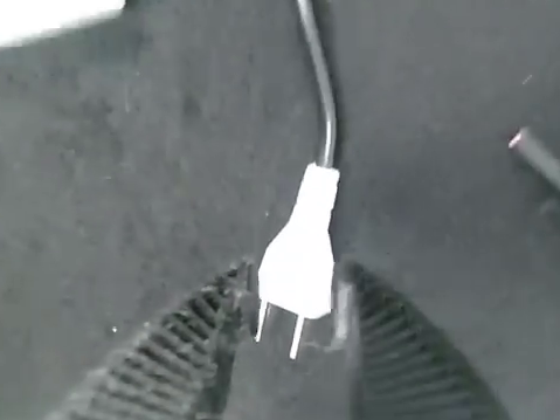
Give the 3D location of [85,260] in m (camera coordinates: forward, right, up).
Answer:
(0.164, -0.059, -0.015)

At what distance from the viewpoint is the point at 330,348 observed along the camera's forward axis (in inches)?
6.71

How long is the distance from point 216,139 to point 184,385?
0.073 meters

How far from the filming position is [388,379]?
0.300 feet

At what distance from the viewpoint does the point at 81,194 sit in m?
0.155

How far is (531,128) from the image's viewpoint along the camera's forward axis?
13.9 cm

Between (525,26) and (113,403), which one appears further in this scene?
(525,26)

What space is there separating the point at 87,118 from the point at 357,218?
7.9 centimetres

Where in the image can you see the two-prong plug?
(301, 268)

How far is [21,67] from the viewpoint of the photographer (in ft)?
0.464

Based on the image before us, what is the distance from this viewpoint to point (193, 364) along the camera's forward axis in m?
0.096

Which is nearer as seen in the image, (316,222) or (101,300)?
(316,222)

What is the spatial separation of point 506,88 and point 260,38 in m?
0.065

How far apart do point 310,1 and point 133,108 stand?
5.4cm

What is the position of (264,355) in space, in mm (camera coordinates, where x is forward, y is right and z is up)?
(173, -5, -47)

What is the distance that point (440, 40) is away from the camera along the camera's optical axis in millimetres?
133

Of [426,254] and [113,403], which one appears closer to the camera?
[113,403]

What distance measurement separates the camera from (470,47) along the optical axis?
0.133 metres
